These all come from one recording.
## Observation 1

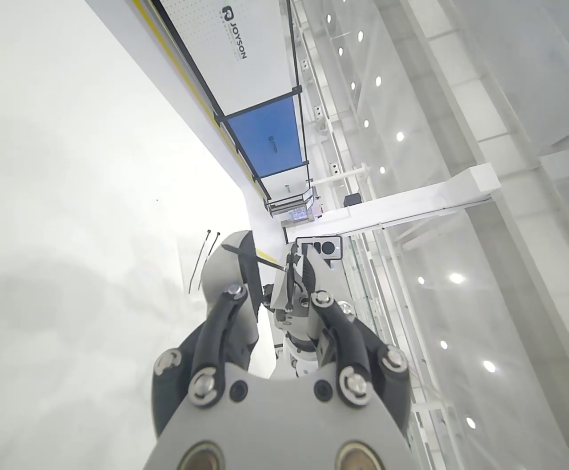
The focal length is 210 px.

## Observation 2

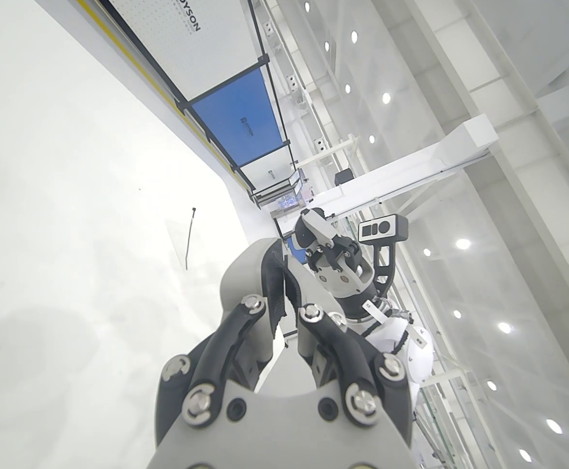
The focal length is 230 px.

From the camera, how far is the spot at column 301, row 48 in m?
5.06 metres
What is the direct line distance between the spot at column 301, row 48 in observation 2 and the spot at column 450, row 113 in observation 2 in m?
3.68 metres
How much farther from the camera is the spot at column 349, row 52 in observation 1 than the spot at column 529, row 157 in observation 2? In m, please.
2.14 metres
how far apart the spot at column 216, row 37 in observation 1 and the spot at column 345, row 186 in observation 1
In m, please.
4.11 metres
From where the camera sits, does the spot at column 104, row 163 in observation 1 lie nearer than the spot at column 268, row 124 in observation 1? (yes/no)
Yes
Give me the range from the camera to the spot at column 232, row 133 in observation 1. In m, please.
2.26 metres
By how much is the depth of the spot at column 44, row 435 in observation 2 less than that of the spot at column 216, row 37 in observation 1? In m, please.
1.32 metres
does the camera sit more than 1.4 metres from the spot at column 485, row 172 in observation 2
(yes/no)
Yes
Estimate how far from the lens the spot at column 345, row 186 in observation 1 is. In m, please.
4.98 metres
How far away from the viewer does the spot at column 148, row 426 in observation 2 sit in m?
0.18 metres
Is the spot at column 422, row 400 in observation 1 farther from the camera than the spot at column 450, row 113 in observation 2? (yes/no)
Yes
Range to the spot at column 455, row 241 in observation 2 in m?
3.47 metres
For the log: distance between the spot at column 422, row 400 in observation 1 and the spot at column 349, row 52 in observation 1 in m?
7.75 metres
